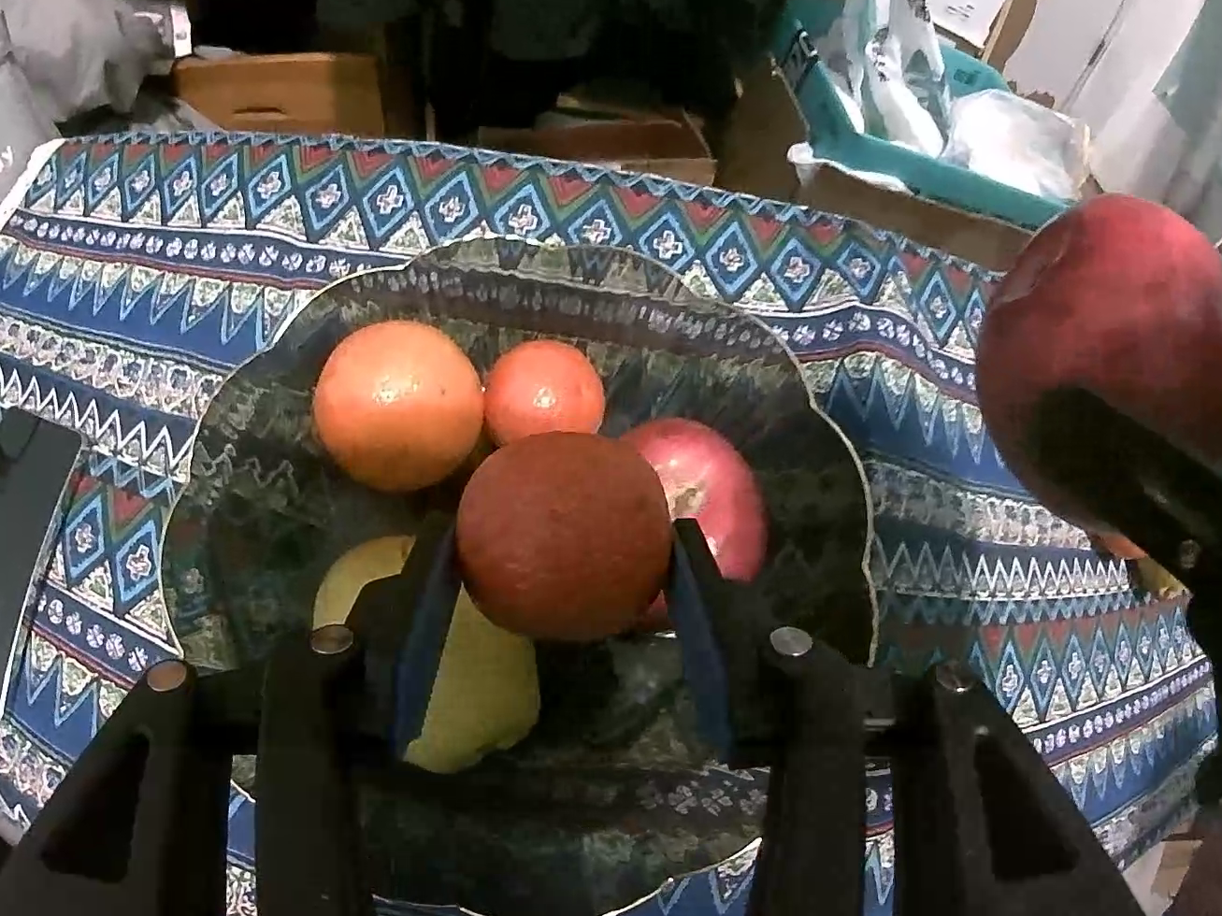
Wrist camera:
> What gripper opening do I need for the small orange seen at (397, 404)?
Width-wise, the small orange seen at (397, 404) comes in at 5.9 centimeters.
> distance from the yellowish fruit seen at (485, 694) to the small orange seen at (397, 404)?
The estimated distance from the small orange seen at (397, 404) to the yellowish fruit seen at (485, 694) is 9.7 centimeters.
